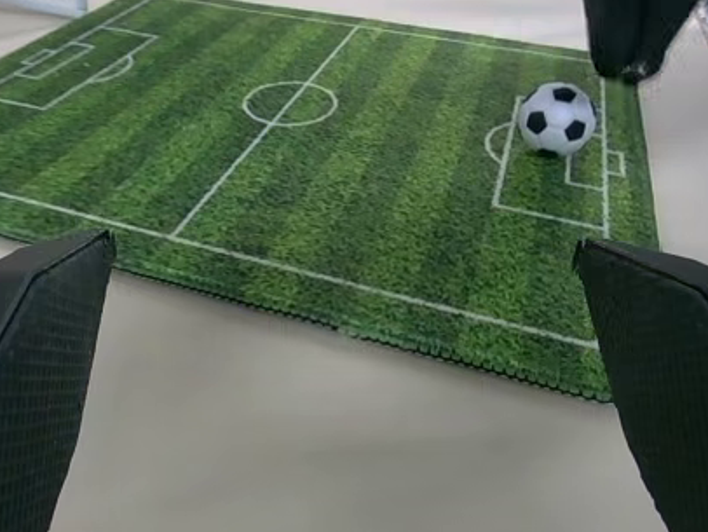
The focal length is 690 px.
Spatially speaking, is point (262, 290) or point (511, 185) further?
point (511, 185)

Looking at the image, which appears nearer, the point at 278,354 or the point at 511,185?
the point at 278,354

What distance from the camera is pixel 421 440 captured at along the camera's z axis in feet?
0.434

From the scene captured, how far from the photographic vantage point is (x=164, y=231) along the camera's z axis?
173mm

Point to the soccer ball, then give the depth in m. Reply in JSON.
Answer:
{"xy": [553, 117], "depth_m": 0.207}

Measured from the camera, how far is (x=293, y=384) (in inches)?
5.51

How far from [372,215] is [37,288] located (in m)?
0.120

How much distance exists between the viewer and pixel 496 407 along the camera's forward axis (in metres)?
0.139

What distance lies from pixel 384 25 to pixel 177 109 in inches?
4.67

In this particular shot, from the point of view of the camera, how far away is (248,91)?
241 millimetres

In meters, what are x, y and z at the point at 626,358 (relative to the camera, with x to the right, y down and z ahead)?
(0.035, 0.012, 0.093)

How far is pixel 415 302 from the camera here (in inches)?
6.25

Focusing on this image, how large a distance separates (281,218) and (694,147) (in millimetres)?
145

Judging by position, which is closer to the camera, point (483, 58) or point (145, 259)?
point (145, 259)

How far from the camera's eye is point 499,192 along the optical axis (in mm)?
198

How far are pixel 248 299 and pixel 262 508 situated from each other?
50 millimetres

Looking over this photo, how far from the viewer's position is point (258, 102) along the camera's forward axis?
23.6 centimetres

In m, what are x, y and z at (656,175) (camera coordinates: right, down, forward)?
(0.092, -0.028, 0.216)
